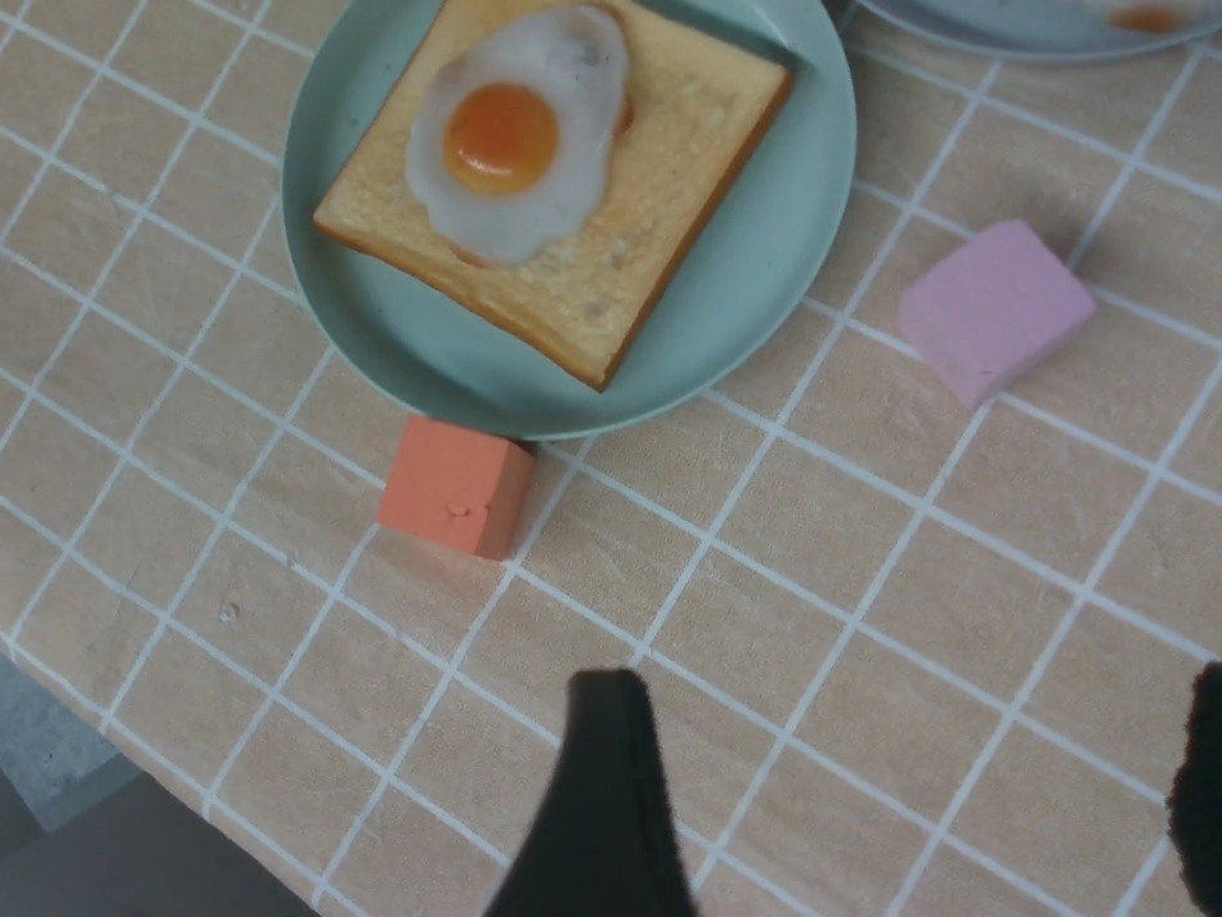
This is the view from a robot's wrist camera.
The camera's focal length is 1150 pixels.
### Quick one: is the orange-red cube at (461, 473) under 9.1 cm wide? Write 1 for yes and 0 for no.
1

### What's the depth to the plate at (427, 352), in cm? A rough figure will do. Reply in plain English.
The distance between the lens and the plate at (427, 352) is 39 cm.

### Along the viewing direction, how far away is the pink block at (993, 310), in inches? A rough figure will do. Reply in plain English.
Along the camera's viewing axis, the pink block at (993, 310) is 12 in out.

